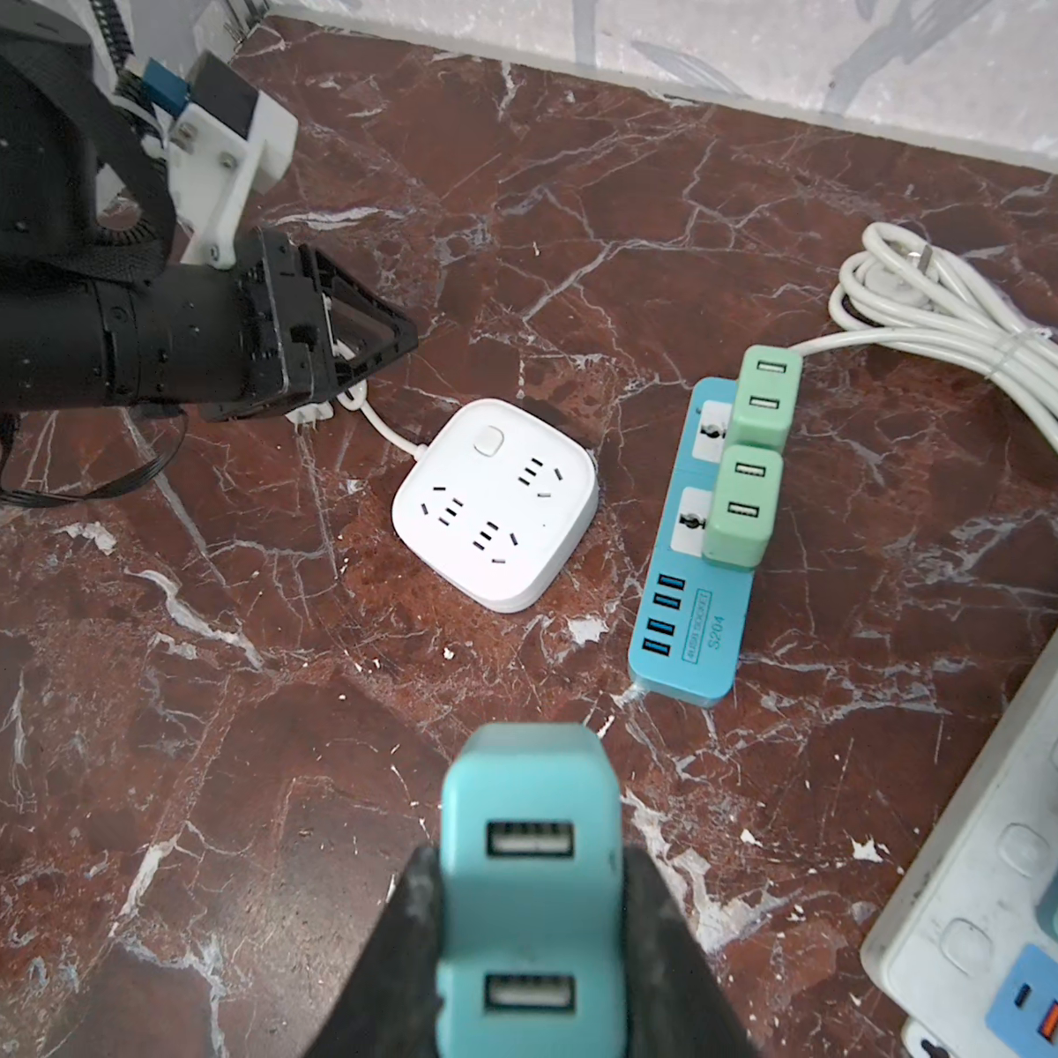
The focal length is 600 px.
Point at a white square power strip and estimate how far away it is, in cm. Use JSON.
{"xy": [495, 501], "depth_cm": 33.0}
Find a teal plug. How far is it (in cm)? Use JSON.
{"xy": [530, 813], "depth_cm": 8.4}
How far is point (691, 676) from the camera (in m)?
0.279
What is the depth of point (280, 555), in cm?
37.8
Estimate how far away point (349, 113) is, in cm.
51.6
